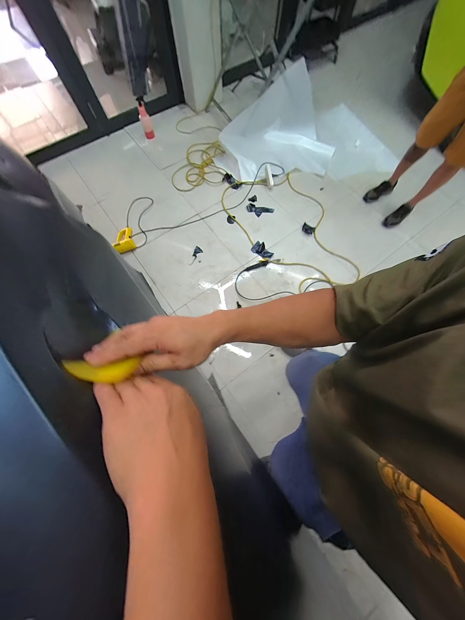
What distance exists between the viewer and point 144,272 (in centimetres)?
150.5

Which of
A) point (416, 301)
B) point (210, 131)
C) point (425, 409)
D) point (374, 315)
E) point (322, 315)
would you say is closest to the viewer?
point (425, 409)

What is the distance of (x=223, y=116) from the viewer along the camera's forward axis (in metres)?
1.964

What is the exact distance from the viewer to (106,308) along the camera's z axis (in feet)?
1.005

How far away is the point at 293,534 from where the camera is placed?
0.509 m

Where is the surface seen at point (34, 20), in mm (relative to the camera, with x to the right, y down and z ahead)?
(-1285, -1875, 1303)

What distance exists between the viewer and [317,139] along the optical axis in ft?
6.039

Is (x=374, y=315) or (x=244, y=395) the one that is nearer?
(x=374, y=315)

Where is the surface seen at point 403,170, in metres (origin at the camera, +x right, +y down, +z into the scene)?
(1.351, -1.102, 1.592)

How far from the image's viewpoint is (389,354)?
0.830 feet

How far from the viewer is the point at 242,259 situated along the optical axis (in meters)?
1.550

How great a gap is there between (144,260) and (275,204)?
1.152 metres

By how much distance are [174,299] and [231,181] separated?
46.53 inches

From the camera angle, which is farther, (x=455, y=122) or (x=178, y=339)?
(x=455, y=122)

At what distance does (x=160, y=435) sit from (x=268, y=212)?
1.817 metres

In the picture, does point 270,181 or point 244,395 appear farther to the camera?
point 270,181

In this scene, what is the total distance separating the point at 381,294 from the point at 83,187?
2.353 m

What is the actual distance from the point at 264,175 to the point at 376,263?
4.103 feet

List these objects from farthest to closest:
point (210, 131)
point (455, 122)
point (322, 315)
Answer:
1. point (210, 131)
2. point (455, 122)
3. point (322, 315)

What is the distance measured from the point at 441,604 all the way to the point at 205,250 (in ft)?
5.297

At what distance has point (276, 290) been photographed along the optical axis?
1479 millimetres

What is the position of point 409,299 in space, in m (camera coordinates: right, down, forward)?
(0.196, -0.011, 0.223)

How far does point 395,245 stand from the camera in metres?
1.707
